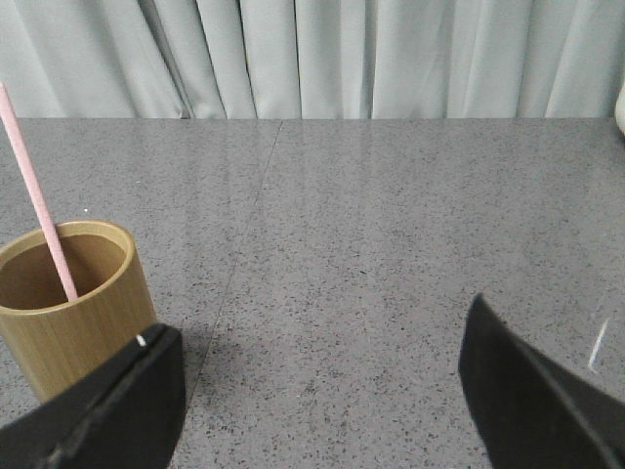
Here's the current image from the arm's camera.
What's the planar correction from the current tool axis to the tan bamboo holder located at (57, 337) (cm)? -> left: 13.3 and down: 7.1
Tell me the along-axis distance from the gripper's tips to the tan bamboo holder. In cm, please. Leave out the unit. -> 11.3
